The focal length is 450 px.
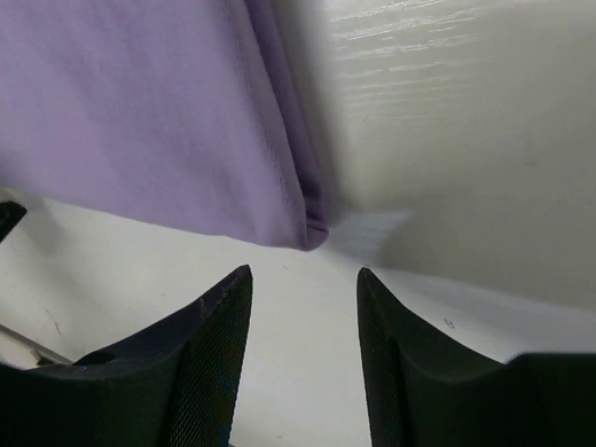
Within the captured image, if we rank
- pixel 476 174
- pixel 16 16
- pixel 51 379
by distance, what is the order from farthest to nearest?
pixel 16 16 → pixel 476 174 → pixel 51 379

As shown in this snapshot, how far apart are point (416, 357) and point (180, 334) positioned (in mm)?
47

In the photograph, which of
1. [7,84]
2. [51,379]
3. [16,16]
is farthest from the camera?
[7,84]

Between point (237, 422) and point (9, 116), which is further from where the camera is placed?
point (237, 422)

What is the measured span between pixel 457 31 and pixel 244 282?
9.0 centimetres

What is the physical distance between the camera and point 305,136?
0.136 metres

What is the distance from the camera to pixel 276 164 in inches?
5.33

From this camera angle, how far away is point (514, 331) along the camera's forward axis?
13.6 centimetres

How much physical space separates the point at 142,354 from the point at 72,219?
0.228 metres

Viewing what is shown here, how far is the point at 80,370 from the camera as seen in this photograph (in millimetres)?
69

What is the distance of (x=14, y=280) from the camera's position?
0.446 m

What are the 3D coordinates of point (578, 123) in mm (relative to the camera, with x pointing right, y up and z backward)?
(61, 22, -94)

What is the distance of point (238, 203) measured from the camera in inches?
6.30

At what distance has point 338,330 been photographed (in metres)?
0.188

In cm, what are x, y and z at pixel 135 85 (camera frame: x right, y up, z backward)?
(-5.7, 4.8, -15.9)

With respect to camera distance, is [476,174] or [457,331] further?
[457,331]

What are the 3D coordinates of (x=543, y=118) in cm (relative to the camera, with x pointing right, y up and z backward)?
(5.5, 2.4, -9.7)

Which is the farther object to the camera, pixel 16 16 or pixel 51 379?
pixel 16 16

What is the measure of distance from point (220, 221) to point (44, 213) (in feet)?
0.617

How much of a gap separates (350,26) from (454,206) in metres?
0.055

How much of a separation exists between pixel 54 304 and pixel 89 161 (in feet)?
0.862

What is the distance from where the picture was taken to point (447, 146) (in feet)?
0.375

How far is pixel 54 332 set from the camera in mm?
479
